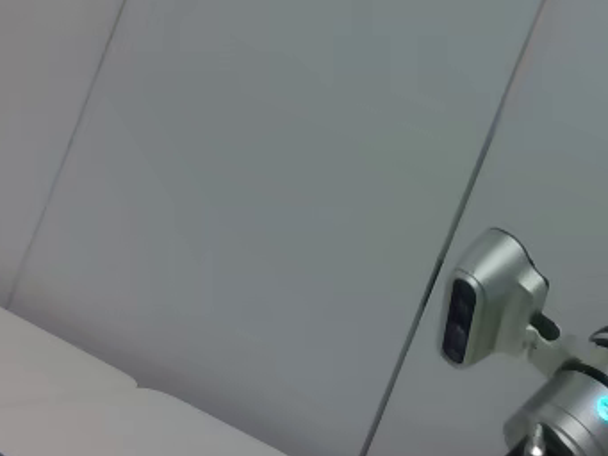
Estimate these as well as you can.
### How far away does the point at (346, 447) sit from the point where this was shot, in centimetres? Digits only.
95.4

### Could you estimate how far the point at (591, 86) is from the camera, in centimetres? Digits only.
88.9

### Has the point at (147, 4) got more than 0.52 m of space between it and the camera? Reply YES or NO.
YES.

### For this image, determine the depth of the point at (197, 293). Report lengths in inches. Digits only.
39.8

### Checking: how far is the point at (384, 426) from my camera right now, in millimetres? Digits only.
943

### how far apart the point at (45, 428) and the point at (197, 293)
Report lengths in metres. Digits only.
0.257

